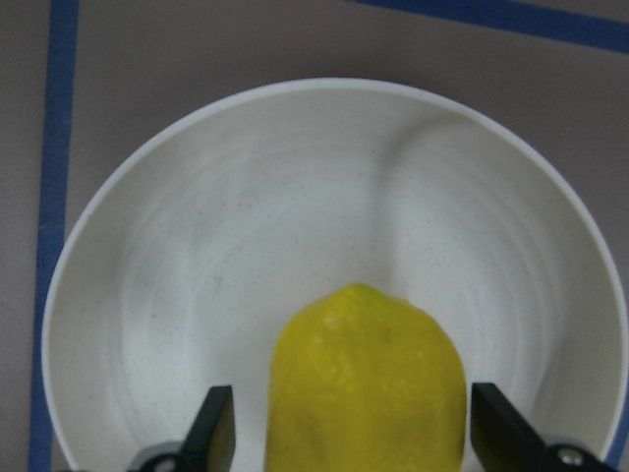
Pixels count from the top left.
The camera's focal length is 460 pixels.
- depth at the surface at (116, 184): 14.2 cm
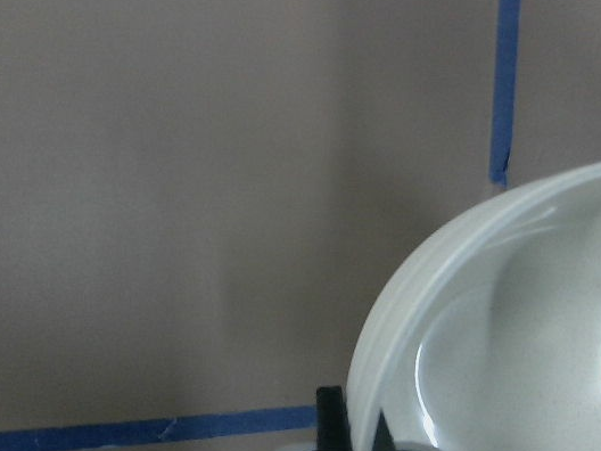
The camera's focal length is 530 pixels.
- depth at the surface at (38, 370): 19.8 cm
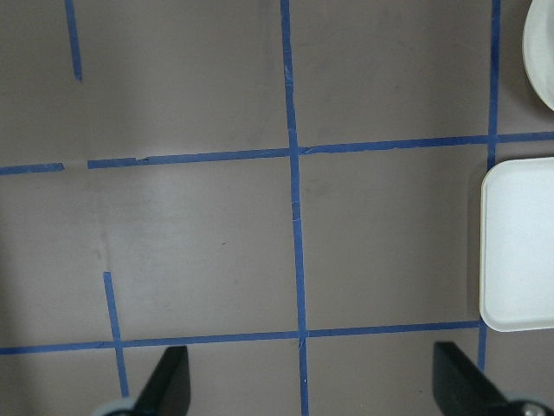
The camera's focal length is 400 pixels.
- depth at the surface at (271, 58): 46.2 cm
